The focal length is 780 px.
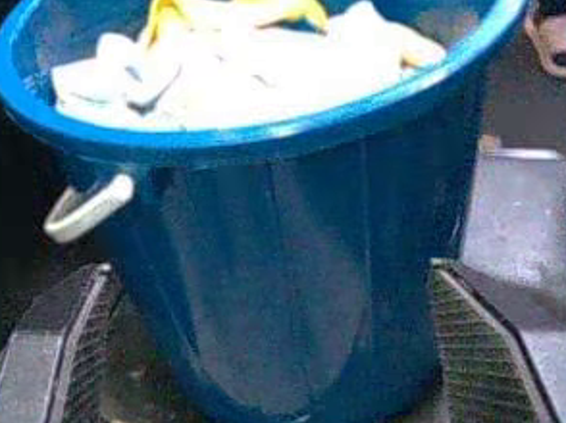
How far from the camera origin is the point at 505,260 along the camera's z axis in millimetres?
665

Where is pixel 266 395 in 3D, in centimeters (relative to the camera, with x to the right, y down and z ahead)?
(-1.2, 11.7, 50.4)

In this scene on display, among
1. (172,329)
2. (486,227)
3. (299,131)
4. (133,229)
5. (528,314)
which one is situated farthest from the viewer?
(486,227)

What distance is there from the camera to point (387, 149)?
37.2 centimetres

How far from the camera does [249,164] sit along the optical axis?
35.0cm

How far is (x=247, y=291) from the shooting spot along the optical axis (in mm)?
427

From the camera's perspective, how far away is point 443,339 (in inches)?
4.42

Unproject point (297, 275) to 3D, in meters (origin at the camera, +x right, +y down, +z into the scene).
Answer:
(0.007, 0.034, 0.419)

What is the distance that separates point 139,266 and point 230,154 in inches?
5.06

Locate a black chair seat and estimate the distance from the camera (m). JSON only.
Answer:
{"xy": [516, 218], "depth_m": 0.704}

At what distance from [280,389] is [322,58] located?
227mm

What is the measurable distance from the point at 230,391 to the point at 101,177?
0.20 metres

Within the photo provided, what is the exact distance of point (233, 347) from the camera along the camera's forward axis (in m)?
0.47

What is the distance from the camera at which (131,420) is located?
0.58m

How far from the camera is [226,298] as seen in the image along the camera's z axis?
43.4 cm

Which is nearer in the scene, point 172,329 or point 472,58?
point 472,58

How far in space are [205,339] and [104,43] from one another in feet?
0.71

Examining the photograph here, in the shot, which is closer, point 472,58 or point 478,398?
point 478,398
